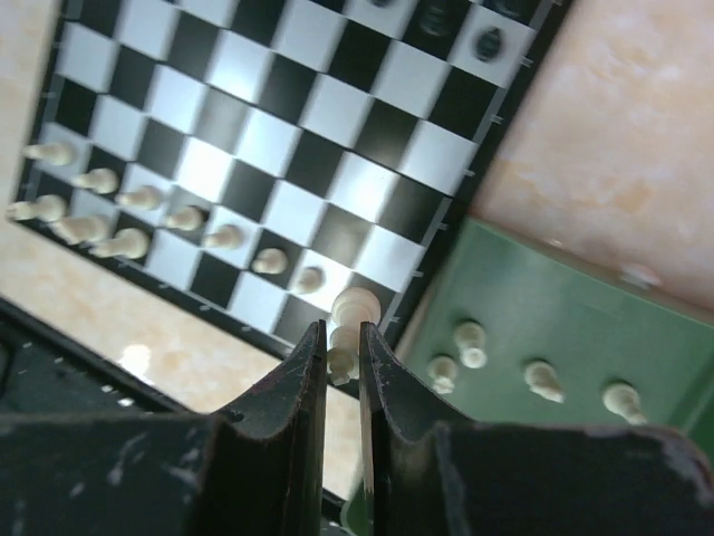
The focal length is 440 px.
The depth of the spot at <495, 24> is 22.9 cm.
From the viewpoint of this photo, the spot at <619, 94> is 23.9 cm away.
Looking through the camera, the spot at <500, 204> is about 26.2 cm away.
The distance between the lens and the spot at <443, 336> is 28.2 cm.
